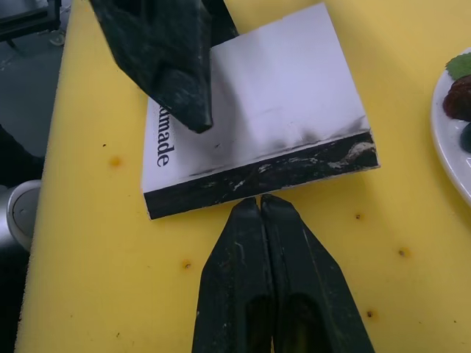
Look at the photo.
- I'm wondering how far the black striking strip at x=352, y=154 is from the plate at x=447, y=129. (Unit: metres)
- About 0.046 metres
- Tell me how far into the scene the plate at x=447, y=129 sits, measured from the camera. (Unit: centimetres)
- About 10.6 centimetres
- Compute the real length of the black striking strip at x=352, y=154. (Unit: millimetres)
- About 83 millimetres
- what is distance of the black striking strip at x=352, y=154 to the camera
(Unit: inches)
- About 3.6 inches
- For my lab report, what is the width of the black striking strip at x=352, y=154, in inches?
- About 0.4 inches
